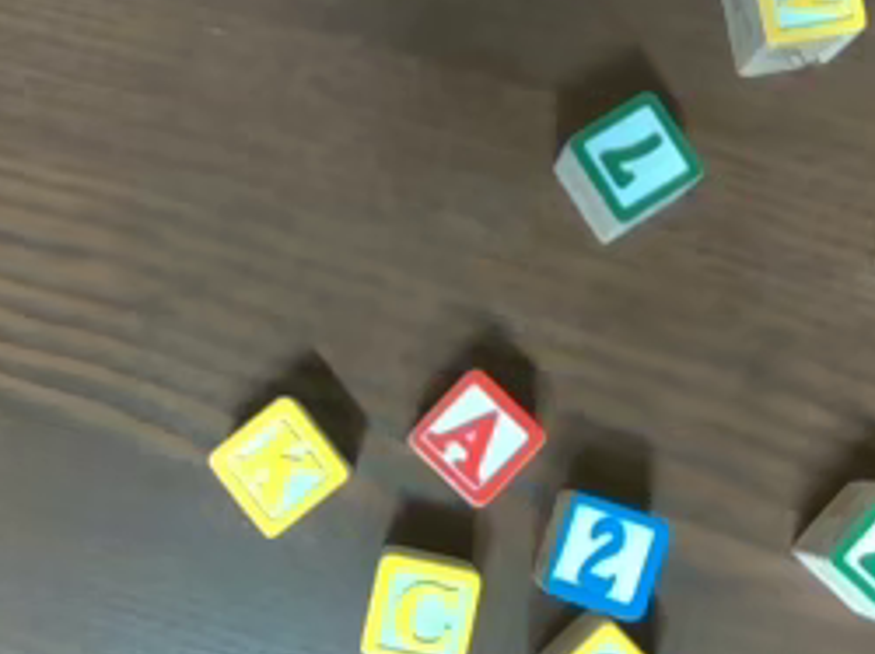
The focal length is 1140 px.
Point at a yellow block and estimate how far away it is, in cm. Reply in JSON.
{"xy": [425, 589], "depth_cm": 32.4}
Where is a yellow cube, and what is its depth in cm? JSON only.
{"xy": [278, 466], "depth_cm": 32.7}
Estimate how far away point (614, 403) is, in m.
0.356
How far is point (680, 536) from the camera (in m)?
0.353
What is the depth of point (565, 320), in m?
0.357
